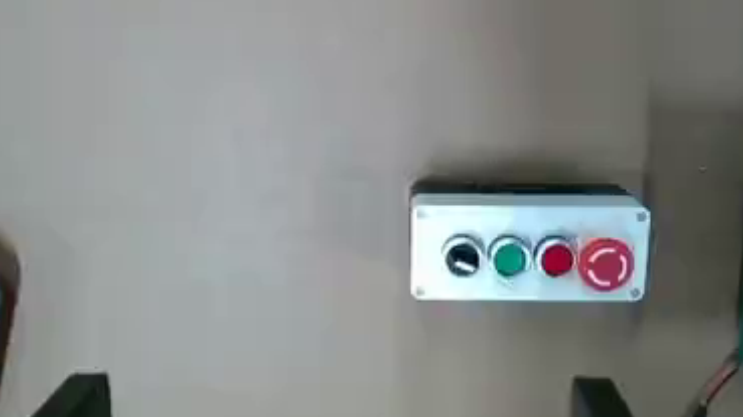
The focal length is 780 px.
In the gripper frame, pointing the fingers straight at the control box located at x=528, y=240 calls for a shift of 10cm to the right and 7cm down.
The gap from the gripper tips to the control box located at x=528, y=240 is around 42cm.
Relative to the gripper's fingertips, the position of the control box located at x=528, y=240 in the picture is higher.
